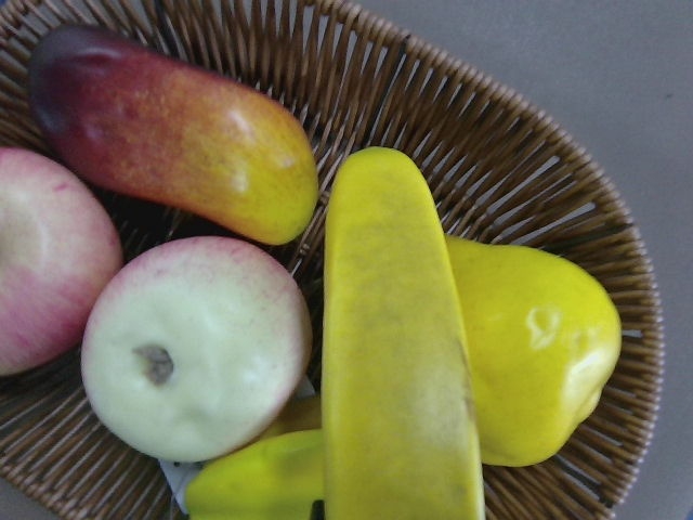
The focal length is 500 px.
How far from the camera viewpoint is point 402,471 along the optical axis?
0.10m

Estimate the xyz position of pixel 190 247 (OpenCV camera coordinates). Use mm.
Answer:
(-56, -4, 177)

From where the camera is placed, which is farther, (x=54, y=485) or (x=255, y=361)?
(x=54, y=485)

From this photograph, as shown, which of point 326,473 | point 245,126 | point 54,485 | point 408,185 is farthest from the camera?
point 54,485

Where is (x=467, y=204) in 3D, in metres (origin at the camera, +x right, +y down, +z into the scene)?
(0.052, -0.023, 0.217)

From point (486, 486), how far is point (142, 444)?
0.14 metres

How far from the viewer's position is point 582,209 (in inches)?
7.62

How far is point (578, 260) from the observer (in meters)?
0.20

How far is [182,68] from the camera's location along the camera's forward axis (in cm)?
18.1

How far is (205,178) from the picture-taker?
0.18 m

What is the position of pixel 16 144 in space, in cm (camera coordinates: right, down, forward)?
(-14.5, -5.0, 21.9)

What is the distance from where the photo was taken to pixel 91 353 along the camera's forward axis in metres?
0.17

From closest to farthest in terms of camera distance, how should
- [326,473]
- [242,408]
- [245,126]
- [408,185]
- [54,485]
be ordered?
[326,473] → [408,185] → [242,408] → [245,126] → [54,485]

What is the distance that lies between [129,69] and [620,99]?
8.00 inches

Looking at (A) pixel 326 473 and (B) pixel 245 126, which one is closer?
(A) pixel 326 473

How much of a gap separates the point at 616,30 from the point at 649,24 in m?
0.01

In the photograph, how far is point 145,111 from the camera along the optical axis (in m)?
0.17

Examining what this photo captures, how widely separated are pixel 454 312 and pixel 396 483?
0.04m

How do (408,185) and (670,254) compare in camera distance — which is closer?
(408,185)

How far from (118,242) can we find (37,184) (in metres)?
0.04

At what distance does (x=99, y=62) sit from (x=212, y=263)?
81 mm

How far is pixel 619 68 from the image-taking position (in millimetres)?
221

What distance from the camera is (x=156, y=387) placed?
0.16 metres
